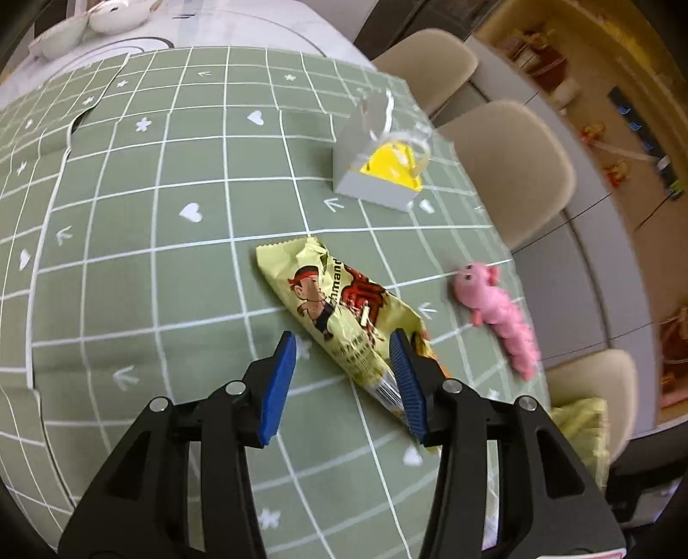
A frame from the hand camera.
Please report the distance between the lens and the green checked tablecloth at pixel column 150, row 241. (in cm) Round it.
Roughly 12 centimetres from the viewpoint.
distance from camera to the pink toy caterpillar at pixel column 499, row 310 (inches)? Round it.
Roughly 7 inches.
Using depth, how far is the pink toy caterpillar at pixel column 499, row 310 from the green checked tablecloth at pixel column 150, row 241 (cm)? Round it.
The distance is about 25 centimetres.
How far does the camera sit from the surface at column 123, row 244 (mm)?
I'd say 114 millimetres.
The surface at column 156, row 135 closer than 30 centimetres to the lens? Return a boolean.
True
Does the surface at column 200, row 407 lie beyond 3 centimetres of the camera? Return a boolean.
True
